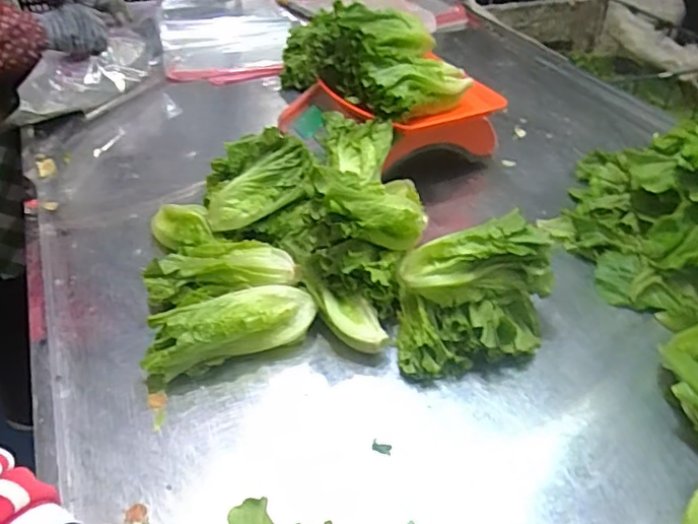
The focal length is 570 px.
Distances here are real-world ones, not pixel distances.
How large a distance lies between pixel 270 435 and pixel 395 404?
0.423 ft

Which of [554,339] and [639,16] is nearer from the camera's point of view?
[554,339]

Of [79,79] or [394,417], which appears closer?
[394,417]

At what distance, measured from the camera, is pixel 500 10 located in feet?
7.061

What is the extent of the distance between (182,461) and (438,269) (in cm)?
31.4

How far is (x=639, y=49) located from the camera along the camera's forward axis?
2.117 m

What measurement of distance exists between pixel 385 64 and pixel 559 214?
1.130 feet

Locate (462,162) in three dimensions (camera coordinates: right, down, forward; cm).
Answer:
(18.6, -16.3, 92.8)

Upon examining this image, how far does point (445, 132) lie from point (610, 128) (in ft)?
1.431

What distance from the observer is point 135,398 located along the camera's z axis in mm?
579

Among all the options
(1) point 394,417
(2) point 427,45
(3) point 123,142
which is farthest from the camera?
(3) point 123,142

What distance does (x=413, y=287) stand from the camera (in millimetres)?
613

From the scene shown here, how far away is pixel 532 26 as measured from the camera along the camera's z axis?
227.9 centimetres

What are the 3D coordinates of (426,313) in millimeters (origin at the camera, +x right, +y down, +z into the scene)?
(86, 56, 626)

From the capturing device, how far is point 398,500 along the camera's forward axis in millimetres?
512

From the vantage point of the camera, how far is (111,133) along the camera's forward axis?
1.051 m

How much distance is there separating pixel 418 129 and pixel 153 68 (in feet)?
1.999

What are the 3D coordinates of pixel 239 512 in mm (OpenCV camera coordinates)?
(-84, 193, 446)

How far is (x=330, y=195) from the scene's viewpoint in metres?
0.601

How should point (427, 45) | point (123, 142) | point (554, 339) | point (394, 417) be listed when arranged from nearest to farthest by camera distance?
point (394, 417)
point (554, 339)
point (427, 45)
point (123, 142)

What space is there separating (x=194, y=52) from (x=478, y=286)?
3.076 feet

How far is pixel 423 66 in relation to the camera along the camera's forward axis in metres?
0.821
